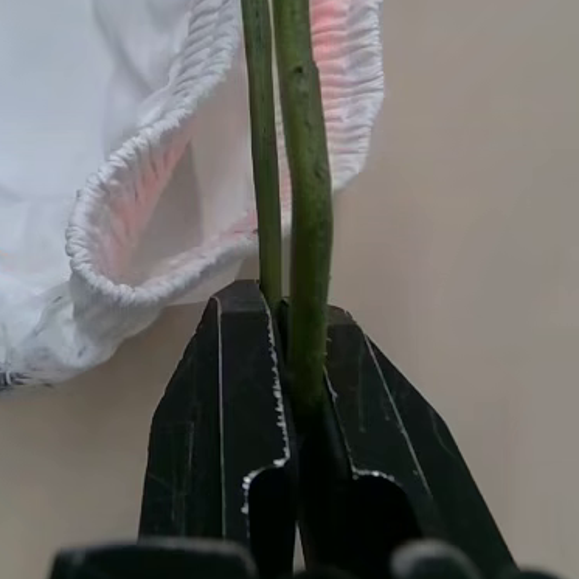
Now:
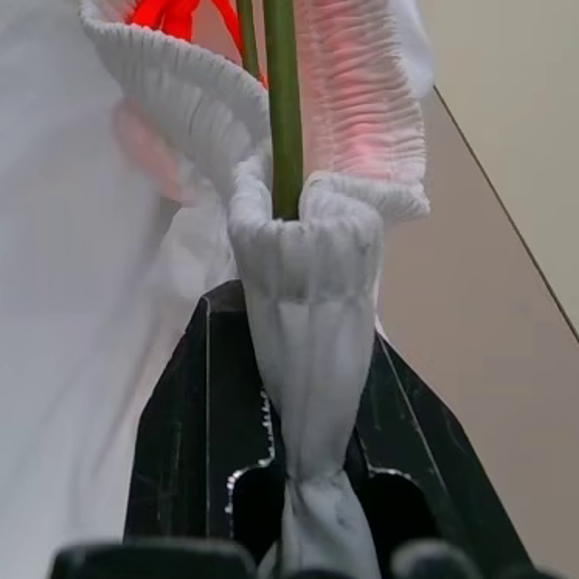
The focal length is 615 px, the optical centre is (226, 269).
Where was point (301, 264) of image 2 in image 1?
moved
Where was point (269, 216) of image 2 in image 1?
moved
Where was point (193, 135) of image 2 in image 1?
moved
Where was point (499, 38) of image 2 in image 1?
out of view
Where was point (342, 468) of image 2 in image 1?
on the gripper
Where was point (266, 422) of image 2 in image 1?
on the gripper
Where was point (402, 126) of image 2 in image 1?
moved
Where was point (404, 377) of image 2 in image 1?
on the gripper
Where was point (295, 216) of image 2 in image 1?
moved
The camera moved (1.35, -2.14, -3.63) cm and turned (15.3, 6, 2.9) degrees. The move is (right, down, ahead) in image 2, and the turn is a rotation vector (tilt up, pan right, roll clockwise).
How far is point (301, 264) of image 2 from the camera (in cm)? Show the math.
In image 1: it moved, so can't triangulate
Depth by eye ≈ 6.0 cm
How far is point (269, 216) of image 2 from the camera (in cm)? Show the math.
In image 1: it moved, so can't triangulate
Depth by eye ≈ 7.1 cm
